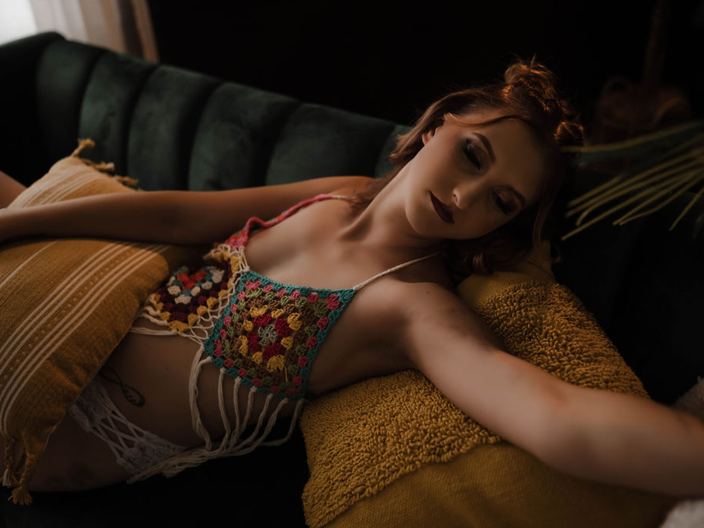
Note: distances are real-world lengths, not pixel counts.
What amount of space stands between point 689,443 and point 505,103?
578 mm

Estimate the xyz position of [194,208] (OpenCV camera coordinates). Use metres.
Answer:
(-0.31, -0.11, 1.18)

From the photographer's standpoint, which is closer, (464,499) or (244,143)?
(464,499)

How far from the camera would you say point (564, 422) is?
0.67 metres

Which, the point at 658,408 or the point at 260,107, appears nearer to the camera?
the point at 658,408

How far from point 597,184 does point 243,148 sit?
0.88 m

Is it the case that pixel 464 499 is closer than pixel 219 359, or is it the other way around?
pixel 464 499

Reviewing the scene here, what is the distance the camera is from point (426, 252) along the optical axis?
1054mm

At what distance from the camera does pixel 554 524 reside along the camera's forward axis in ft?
2.43

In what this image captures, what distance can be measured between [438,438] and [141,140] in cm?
134

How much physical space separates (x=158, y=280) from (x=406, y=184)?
0.52 meters

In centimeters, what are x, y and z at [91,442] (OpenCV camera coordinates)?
(-47, 32, 106)

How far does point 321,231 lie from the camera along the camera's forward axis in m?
1.08

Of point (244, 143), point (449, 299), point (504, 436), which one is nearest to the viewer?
point (504, 436)

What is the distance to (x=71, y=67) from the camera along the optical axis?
6.24 ft

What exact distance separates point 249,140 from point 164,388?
73 centimetres

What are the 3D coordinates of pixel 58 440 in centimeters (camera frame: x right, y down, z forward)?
(-52, 31, 105)

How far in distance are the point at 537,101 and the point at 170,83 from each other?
1.14 metres

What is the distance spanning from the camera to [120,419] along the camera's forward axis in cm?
103

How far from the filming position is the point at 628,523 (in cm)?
73

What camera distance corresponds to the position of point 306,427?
985 millimetres

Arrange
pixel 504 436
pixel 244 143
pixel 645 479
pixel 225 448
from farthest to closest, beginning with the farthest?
pixel 244 143 > pixel 225 448 > pixel 504 436 > pixel 645 479

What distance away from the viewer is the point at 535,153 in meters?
0.93
